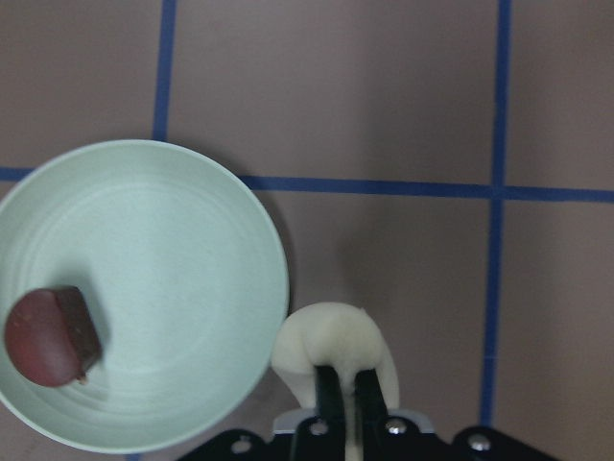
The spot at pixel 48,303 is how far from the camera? 263 mm
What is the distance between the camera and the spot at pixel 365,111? 315 mm
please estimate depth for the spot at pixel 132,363 298 mm
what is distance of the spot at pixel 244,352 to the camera 295 mm
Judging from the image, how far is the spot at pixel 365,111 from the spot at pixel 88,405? 273 mm
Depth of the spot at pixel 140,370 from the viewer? 298 mm
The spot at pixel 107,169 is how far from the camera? 291 mm
